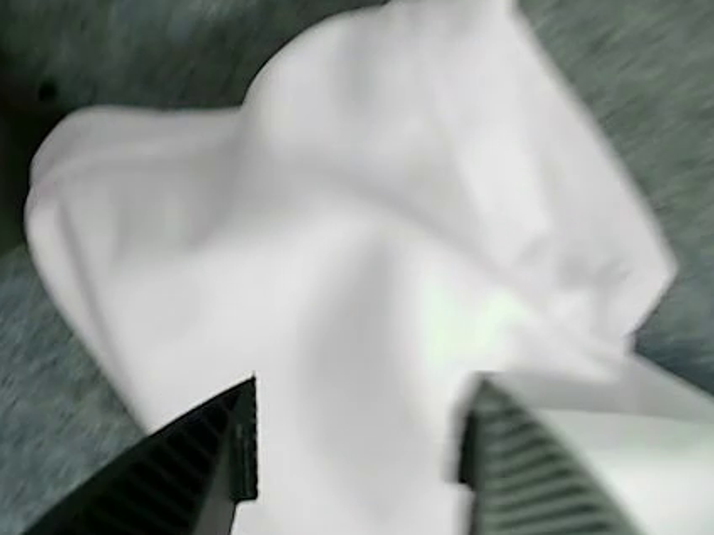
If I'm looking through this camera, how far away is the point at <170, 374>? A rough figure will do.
8 inches.

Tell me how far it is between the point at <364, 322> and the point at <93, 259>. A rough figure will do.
3 inches.

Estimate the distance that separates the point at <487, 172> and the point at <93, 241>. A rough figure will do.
4 inches.

